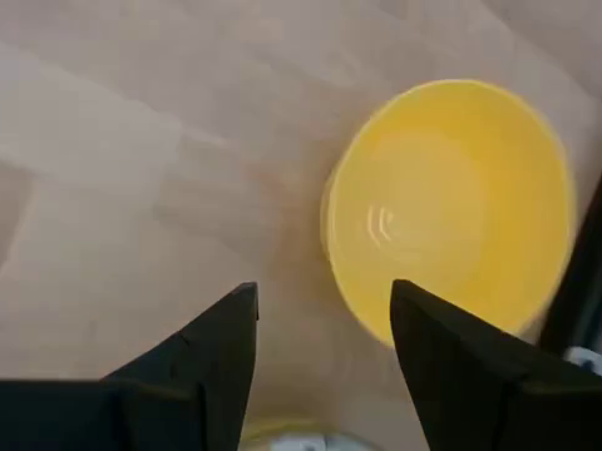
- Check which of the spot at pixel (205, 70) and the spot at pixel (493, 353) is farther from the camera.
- The spot at pixel (205, 70).
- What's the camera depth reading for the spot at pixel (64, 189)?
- 7 inches.
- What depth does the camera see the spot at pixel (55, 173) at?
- 7 inches.
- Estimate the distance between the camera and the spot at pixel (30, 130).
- 7 inches.
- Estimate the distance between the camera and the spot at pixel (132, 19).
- 7 inches.
